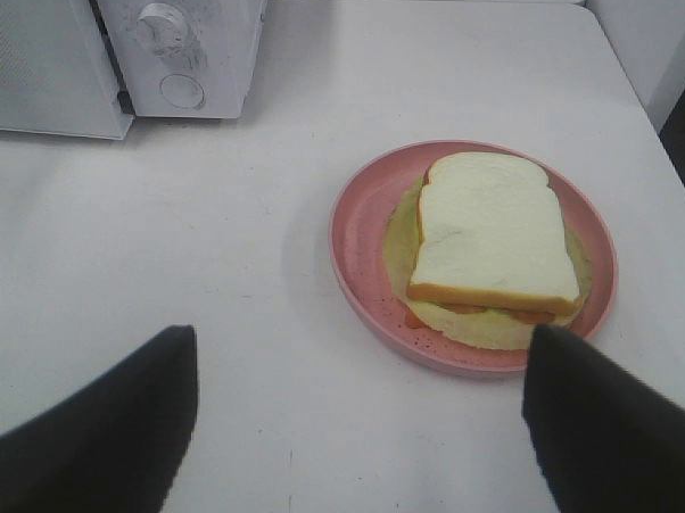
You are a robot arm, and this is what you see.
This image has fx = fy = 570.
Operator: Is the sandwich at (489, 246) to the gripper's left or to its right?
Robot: right
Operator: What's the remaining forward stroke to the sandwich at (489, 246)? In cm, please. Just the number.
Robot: 25.1
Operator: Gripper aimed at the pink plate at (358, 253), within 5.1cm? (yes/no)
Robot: no
